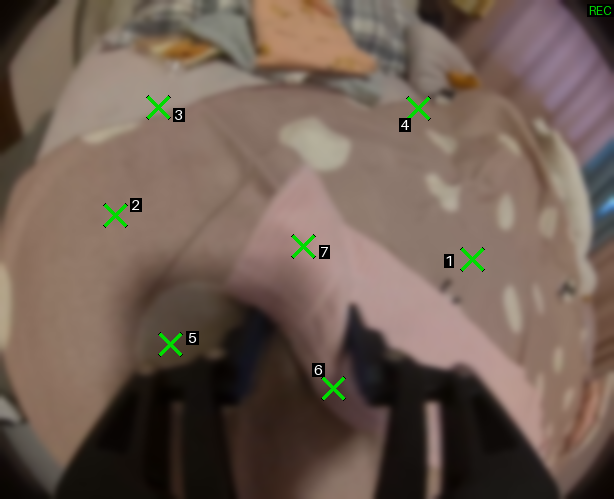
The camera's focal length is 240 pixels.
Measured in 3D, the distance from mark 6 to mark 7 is 0.070 m.
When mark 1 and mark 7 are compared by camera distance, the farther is mark 1.
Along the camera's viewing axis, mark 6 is 0.096 m out.
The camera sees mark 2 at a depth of 0.101 m.
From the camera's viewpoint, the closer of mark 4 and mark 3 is mark 3.
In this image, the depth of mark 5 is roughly 0.088 m.
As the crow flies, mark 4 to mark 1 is 0.369 m.
